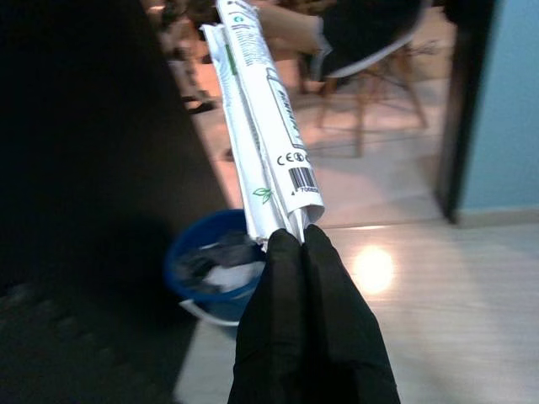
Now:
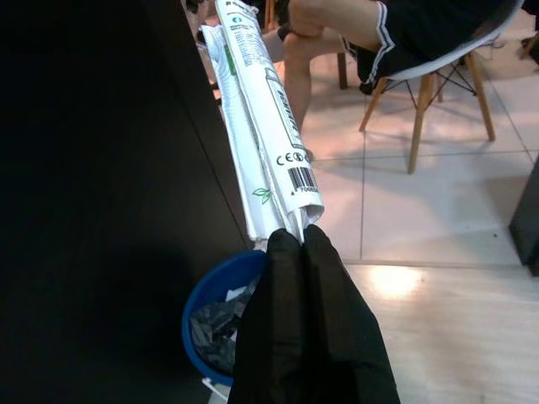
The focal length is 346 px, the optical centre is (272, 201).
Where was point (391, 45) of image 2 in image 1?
[329, 49]
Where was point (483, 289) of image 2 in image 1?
[413, 238]
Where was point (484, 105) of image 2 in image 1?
[415, 99]
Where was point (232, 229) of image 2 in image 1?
[208, 204]
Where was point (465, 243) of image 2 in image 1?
[401, 206]
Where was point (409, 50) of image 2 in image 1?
[343, 52]
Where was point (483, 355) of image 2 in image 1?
[412, 284]
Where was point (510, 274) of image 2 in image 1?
[434, 225]
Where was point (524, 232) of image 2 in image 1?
[443, 191]
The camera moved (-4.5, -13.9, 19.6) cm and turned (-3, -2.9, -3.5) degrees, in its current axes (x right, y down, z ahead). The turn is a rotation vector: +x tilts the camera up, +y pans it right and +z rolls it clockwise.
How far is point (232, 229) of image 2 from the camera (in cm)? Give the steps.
Same point in image 1: (208, 204)
Lens distortion: small
Without the rotation = (208, 204) rotated by (3, 2.9, 3.5) degrees = (226, 183)
Parallax in y = 183 - 229 = -46 px
Pixels from centre = 183 - 201 = -18 px
Depth = (focal length * move down - pixels from centre * move ahead) / parallax = (346 * (-13.9) - (-18) * 19.6) / (-46) = (-4809.4 - (-352.8)) / (-46) = -4456.6 / (-46) = 96.9 cm
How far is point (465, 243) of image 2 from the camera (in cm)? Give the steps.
Same point in image 1: (401, 206)
Lens distortion: small
Without the rotation = (401, 206) rotated by (3, 2.9, 3.5) degrees = (421, 196)
Parallax in y = 196 - 243 = -47 px
Pixels from centre = 196 - 201 = -5 px
Depth = (focal length * move down - pixels from centre * move ahead) / parallax = (346 * (-13.9) - (-5) * 19.6) / (-47) = (-4809.4 - (-98)) / (-47) = -4711.4 / (-47) = 100.2 cm
